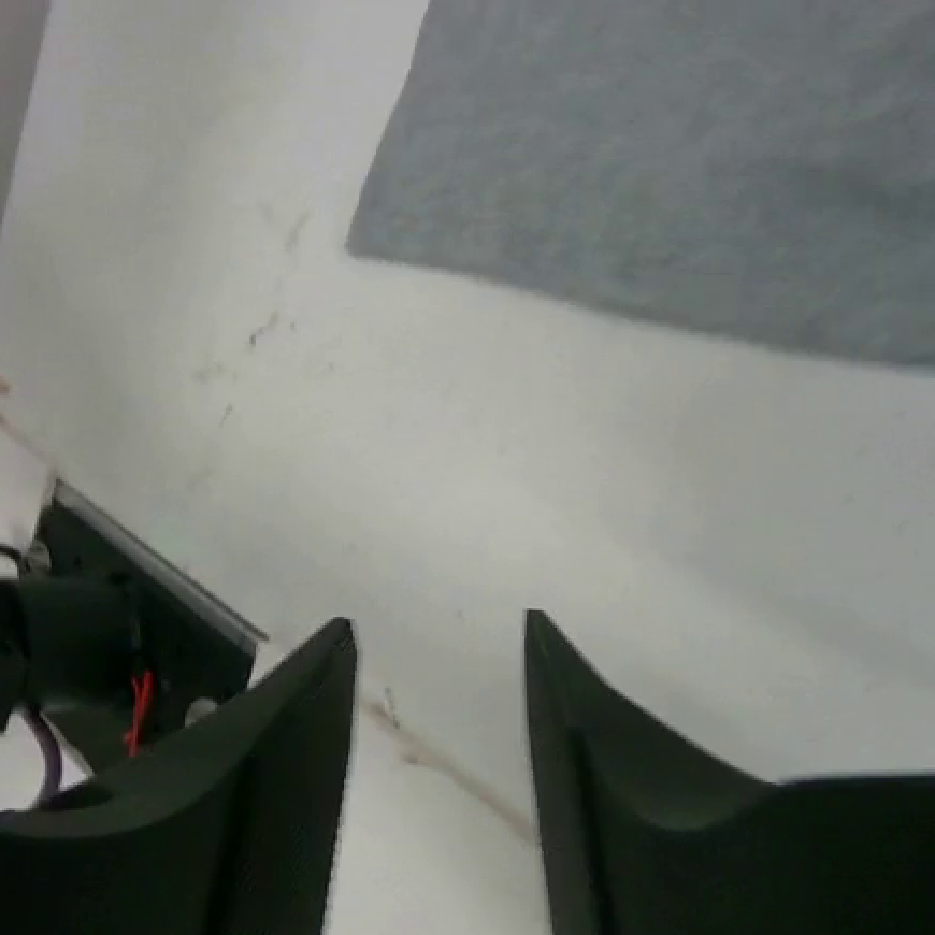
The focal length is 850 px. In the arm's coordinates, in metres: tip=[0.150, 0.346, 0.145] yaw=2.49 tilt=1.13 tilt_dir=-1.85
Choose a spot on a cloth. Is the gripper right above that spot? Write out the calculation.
Cloth: pixel (832, 177)
Going straight down, the gripper lands at: (720, 627)
Error right in the image ≈ 0.042 m
Error up in the image ≈ 0.125 m
Image right, in the arm's axes = (cos(yaw), sin(yaw)) = (cos(2.49), sin(2.49)) = (-0.795, 0.606)
Image up, in the arm's axes = (-sin(yaw), cos(yaw)) = (-0.606, -0.795)
Move = error right * image right + error up * image up = 0.042 * (-0.795, 0.606) + 0.125 * (-0.606, -0.795) = (-0.109, -0.074) m
Goal = tip + move = (0.150, 0.346) + (-0.109, -0.074) = (0.041, 0.272) m
Length of the move = sqrt((-0.109)^2 + (-0.074)^2) = 0.132 m
Lined up (within 0.02 m)? 0.132 >= 0.02, so no
